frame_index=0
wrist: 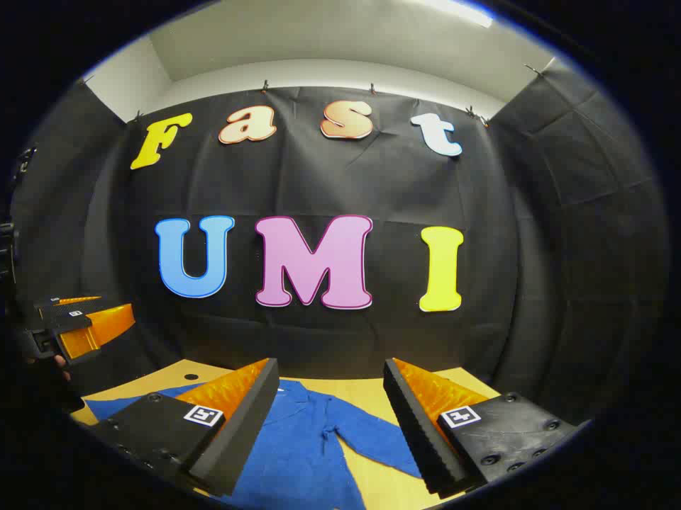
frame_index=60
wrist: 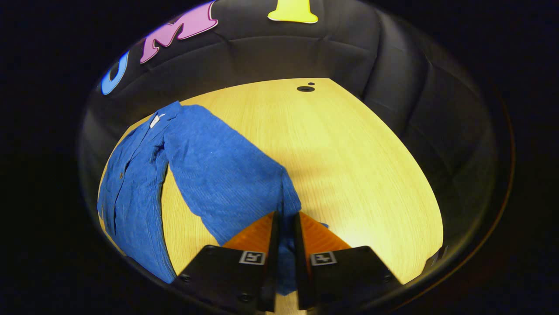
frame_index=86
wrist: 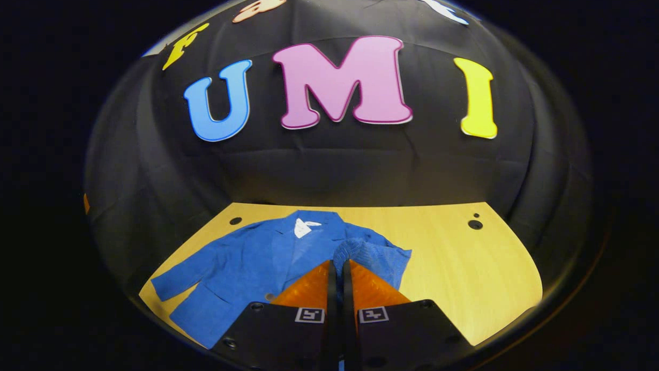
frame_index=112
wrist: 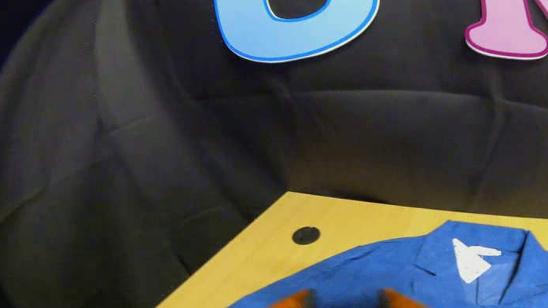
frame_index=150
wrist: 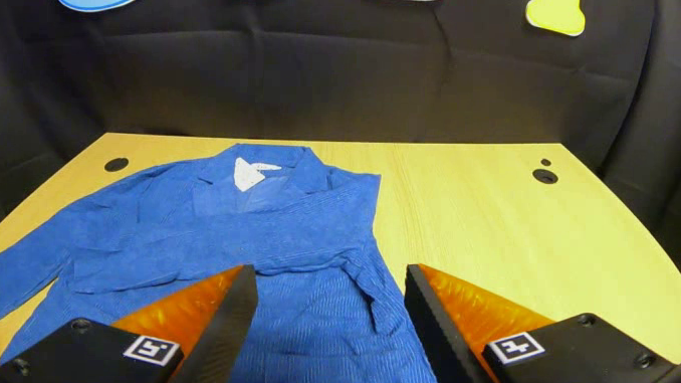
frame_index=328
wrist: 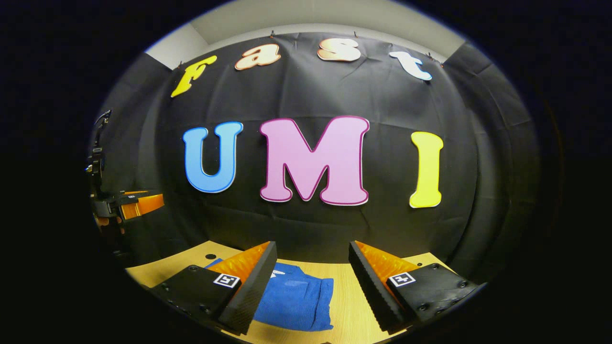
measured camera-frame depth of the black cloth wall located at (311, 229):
0.502 meters
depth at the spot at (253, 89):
0.498 meters
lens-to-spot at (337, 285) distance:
0.385 meters
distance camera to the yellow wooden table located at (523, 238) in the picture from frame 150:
0.423 meters
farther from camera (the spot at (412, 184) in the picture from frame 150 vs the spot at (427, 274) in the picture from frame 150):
The spot at (412, 184) in the picture from frame 150
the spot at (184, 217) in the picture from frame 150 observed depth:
0.434 meters
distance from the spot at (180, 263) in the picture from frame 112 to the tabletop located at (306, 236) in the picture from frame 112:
0.451 meters
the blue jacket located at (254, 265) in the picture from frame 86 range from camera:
0.364 meters
